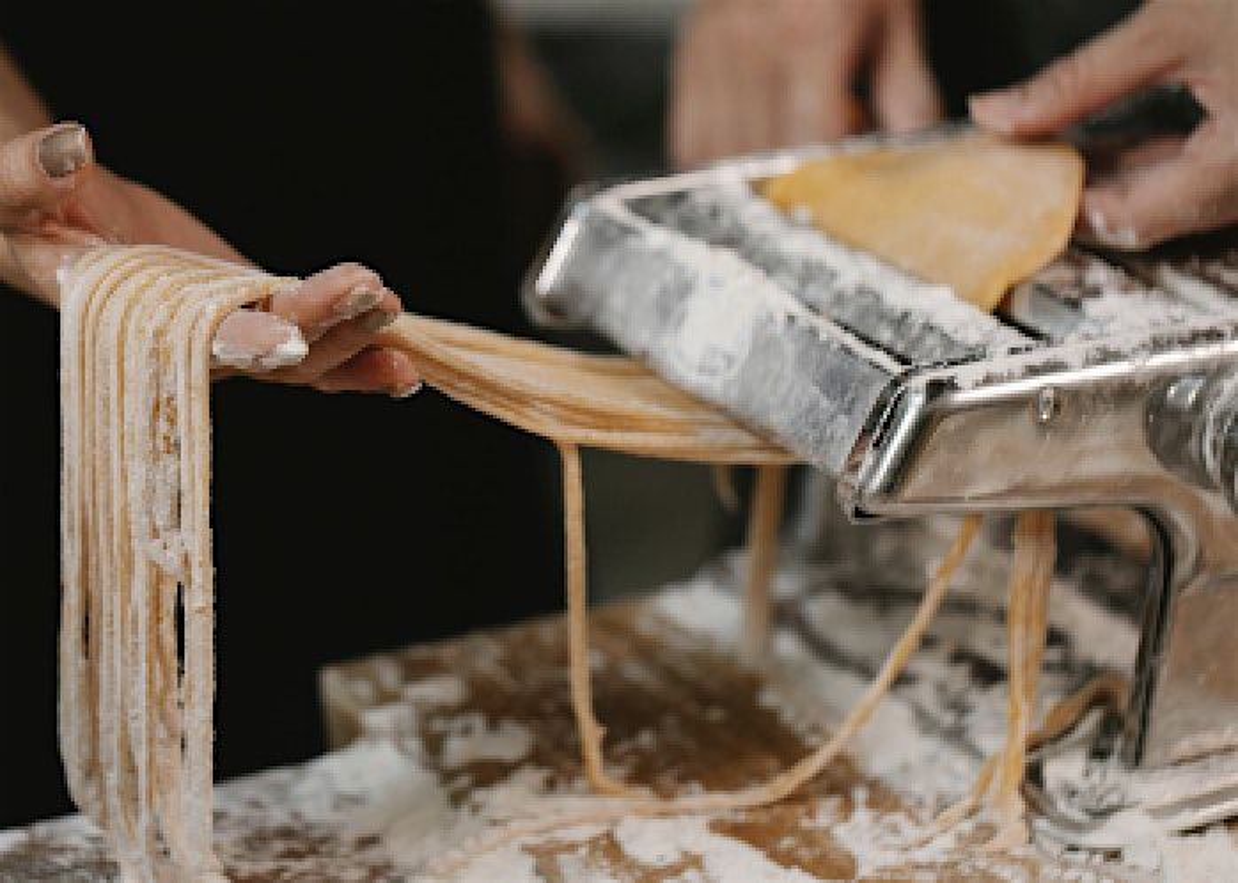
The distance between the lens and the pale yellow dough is 111.4 cm.
